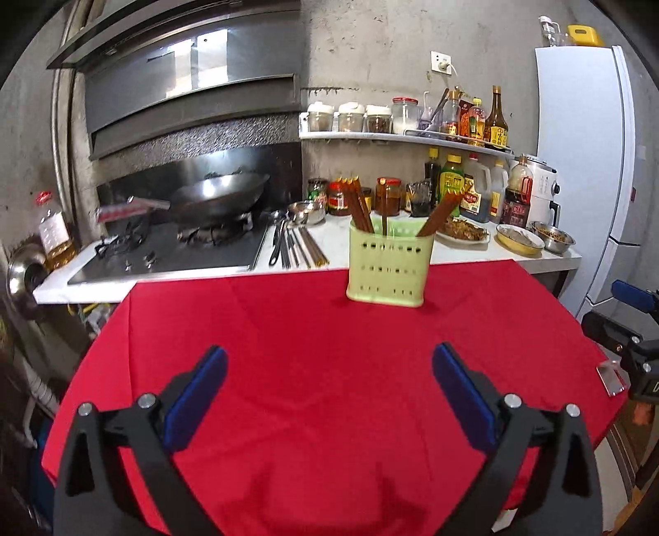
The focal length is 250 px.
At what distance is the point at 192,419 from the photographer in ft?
0.24

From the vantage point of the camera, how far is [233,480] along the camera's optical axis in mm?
188

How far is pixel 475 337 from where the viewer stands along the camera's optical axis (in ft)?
1.18

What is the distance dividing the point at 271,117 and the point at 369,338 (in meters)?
0.77

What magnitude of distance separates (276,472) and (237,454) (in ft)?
0.16

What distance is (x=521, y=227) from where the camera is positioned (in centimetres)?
73.5

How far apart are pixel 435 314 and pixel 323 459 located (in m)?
0.30

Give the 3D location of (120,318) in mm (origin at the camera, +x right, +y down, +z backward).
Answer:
(-430, 85, -390)

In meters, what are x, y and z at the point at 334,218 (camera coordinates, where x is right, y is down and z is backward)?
(0.018, -0.200, -0.847)

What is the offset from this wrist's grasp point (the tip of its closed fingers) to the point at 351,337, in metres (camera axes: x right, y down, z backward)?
(0.035, 0.056, -0.246)

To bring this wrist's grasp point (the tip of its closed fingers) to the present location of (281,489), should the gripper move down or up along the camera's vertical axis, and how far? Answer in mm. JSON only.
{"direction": "down", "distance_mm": 177}

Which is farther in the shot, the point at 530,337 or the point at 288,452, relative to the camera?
the point at 530,337

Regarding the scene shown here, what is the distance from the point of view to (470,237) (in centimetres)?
65.2

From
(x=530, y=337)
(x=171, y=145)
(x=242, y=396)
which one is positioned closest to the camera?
(x=242, y=396)

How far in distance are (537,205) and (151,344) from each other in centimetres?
123.8

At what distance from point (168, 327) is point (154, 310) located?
0.07 meters

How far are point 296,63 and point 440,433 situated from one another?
0.96 m

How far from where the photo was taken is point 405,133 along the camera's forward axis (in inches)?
26.79

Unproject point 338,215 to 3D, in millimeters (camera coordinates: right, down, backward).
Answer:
(34, -217, -866)

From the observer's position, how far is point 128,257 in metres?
0.62

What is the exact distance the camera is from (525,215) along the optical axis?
710mm

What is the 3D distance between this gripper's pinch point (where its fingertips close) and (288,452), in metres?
0.18

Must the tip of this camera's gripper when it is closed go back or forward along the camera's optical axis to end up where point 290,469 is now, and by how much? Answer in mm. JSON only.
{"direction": "forward", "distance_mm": 77}

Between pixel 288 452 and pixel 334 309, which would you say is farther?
pixel 334 309

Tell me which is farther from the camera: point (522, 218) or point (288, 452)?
point (522, 218)

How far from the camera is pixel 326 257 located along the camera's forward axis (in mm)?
603

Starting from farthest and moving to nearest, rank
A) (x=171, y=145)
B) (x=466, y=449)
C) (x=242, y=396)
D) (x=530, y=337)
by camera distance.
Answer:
(x=171, y=145) > (x=530, y=337) > (x=242, y=396) > (x=466, y=449)
